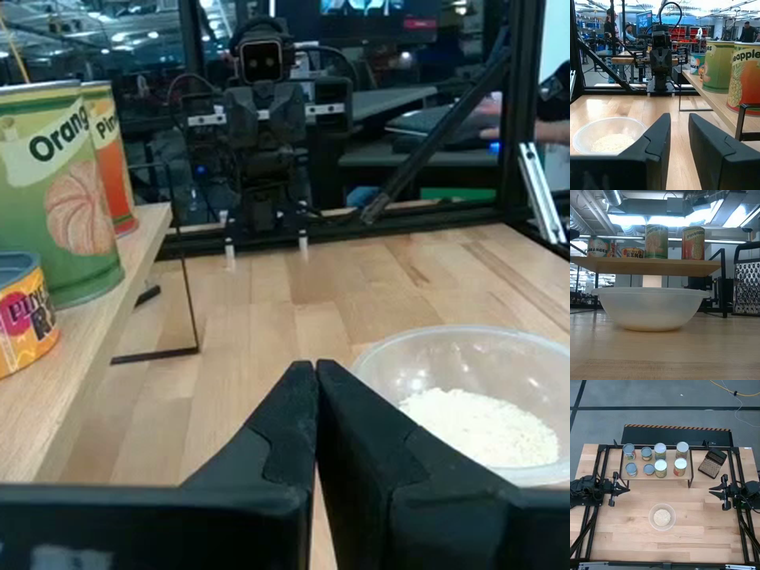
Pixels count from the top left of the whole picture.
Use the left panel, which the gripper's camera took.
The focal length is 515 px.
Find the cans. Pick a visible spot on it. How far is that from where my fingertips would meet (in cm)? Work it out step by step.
Where the fingertips would meet: pixel (310, 380), depth ≈ 11.0 cm
Cans: pixel (45, 188), depth ≈ 22.4 cm
Forward = object depth - fingertip depth = 22.4 - 11.0 = 11.4 cm
Right of the fingertips ≈ -10.6 cm
Down from the fingertips ≈ -6.3 cm
Distance = √(forward² + right² + down²) = √(11.4² + (-10.6)² + (-6.3)²) = 16.8 cm
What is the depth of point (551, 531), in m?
0.04
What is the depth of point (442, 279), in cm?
58.8
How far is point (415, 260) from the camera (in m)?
0.65
